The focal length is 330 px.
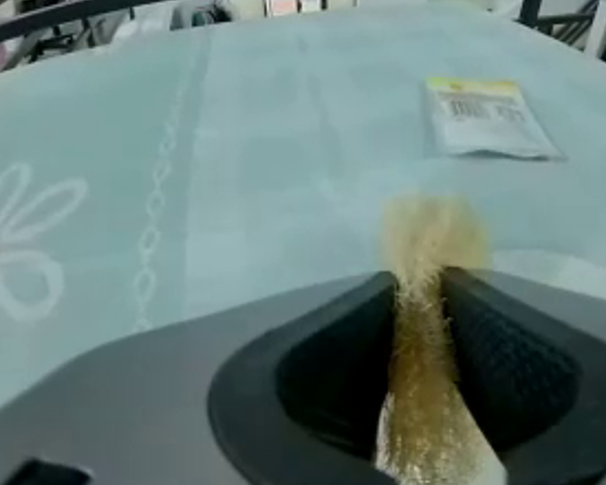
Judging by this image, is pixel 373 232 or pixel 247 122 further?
pixel 247 122

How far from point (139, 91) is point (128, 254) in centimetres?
18.0

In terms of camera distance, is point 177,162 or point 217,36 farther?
point 217,36

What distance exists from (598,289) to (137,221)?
232 millimetres

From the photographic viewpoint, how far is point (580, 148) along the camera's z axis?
0.577 ft

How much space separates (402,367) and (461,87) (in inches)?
9.32

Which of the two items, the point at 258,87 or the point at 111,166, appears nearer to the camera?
the point at 111,166

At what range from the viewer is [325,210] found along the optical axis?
18.2cm

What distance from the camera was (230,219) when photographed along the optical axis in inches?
7.33

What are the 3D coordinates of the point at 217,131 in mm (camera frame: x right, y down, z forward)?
(-63, -74, 236)

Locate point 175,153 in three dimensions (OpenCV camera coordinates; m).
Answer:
(-0.087, -0.054, 0.225)

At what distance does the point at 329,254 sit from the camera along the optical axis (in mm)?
165

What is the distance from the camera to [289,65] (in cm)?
29.3

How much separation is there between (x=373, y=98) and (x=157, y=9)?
3.467 metres

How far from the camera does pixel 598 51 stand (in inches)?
26.59

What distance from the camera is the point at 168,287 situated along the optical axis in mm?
167

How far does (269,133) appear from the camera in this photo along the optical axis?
0.228 m

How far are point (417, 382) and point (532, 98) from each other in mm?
254

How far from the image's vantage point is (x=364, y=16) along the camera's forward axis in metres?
0.373

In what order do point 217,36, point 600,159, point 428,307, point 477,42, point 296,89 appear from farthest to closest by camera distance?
point 217,36 > point 477,42 > point 296,89 > point 600,159 > point 428,307

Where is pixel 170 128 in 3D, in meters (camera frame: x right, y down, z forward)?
(-0.100, -0.076, 0.243)

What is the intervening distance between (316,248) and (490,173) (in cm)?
11.3

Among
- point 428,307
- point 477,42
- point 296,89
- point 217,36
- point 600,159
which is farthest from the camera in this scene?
point 217,36
